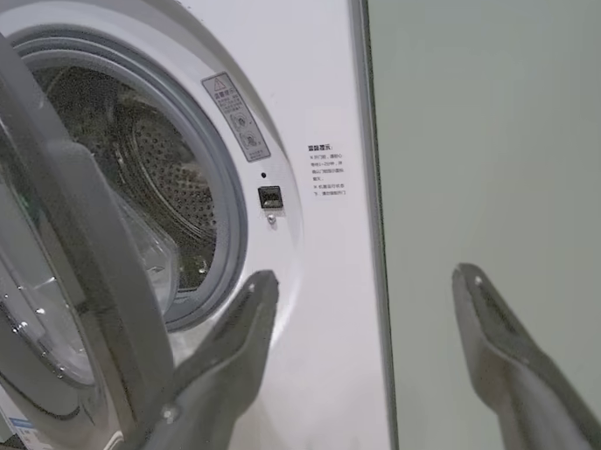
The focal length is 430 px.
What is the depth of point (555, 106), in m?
0.328
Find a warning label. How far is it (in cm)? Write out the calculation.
Position in the image: (219, 85)
Edges: (214, 76), (262, 158)
Size in the image = sqrt((262 - 214)^2 + (158 - 76)^2) = 95 px
Actual size: about 8.2 cm
Distance = focal length * actual size / size in the image = 430 * 8.2 / 95 = 37.1 cm
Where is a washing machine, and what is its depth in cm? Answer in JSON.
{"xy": [94, 65], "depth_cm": 38.8}
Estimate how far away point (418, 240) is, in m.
0.393
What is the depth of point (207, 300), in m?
0.487
